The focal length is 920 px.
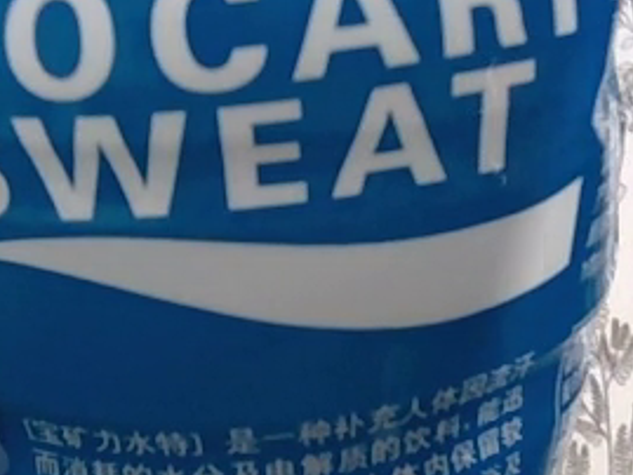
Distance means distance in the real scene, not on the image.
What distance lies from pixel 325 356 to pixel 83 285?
0.016m

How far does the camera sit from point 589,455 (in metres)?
0.290

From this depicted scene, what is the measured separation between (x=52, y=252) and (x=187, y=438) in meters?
0.015

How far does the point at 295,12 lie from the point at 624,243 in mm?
265

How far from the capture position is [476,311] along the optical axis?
0.062 m

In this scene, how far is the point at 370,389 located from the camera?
60 millimetres

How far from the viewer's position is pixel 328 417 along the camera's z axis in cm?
6.0

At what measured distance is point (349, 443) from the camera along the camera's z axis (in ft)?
0.200

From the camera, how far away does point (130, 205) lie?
5.6cm

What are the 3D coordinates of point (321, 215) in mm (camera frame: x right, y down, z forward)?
(0, -1, 56)

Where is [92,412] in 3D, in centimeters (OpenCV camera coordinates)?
(-1.5, 1.2, 6.0)

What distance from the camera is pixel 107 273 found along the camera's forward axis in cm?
5.7

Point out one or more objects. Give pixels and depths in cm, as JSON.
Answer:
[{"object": "blue-label bottle", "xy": [234, 252], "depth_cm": 5.6}]

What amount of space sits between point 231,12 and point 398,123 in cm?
1.2

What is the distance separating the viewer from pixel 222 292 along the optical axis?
0.057 metres
